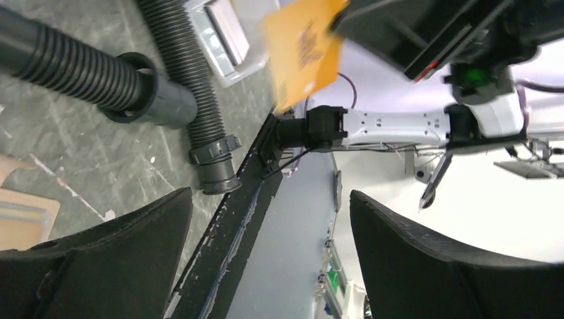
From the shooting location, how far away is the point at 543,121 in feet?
2.378

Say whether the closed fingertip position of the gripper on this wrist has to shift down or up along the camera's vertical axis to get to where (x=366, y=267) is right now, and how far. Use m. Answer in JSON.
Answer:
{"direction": "down", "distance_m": 0.026}

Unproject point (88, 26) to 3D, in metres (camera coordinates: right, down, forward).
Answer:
(-0.186, -0.130, 0.273)

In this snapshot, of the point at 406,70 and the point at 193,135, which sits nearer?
the point at 406,70

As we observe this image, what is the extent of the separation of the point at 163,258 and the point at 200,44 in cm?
32.5

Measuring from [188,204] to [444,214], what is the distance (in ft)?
3.717

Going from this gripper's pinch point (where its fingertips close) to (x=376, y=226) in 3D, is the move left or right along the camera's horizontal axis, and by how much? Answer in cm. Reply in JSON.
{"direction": "right", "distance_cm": 4.1}

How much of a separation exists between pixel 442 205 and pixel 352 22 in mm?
1053

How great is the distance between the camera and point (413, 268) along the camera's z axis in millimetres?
77

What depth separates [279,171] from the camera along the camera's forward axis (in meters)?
0.636

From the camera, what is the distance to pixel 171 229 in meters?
0.120

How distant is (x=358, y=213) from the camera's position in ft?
0.421

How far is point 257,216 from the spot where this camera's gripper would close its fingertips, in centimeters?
40.6

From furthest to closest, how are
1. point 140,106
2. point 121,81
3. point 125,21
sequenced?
point 125,21 → point 140,106 → point 121,81

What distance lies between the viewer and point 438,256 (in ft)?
0.222

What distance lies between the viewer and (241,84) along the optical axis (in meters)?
0.517

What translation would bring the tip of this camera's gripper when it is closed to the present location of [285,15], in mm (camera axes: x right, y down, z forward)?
(8, -97, 6)

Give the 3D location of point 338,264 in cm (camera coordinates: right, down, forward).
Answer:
(20.6, 36.8, 102.3)

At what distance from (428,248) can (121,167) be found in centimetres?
30.5

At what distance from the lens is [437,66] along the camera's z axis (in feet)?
0.702

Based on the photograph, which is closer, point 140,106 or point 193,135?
point 140,106

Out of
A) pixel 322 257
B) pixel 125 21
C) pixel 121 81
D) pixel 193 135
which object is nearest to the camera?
pixel 121 81

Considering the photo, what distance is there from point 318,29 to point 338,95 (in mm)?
711

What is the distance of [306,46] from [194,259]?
325mm

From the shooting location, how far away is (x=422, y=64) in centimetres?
21.2

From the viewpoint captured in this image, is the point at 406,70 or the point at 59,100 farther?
the point at 59,100

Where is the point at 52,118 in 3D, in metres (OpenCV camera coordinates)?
(-0.195, -0.037, 0.243)
